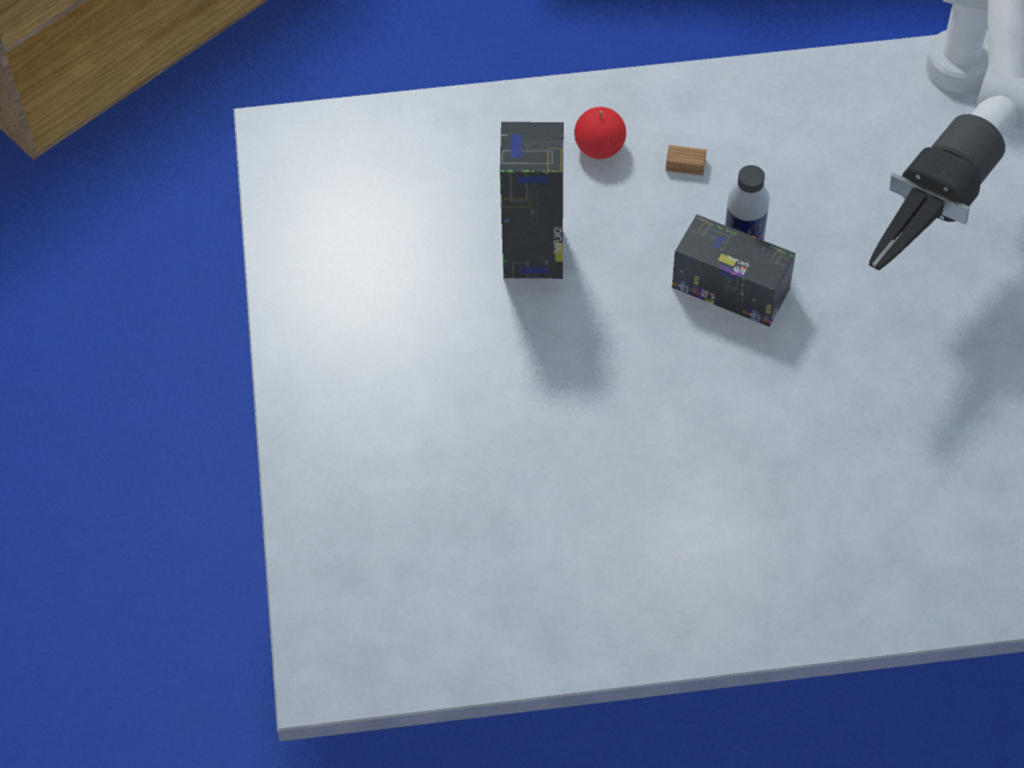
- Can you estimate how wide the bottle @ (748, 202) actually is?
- about 0.04 metres
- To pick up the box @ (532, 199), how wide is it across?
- about 0.07 metres
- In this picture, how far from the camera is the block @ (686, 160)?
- about 2.57 metres
